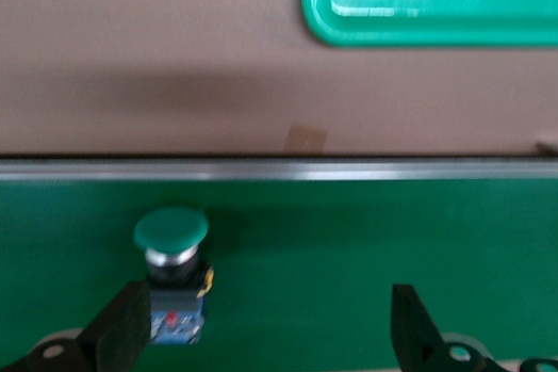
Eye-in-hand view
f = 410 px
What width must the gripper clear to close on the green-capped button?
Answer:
Somewhere near 0.028 meters.
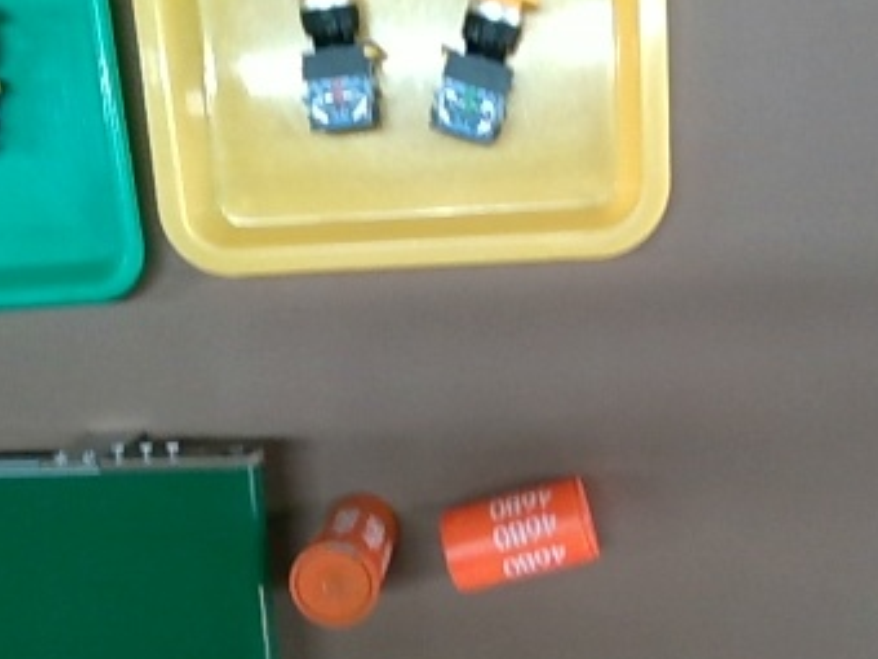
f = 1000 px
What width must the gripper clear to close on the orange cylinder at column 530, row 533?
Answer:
Somewhere near 0.047 meters.
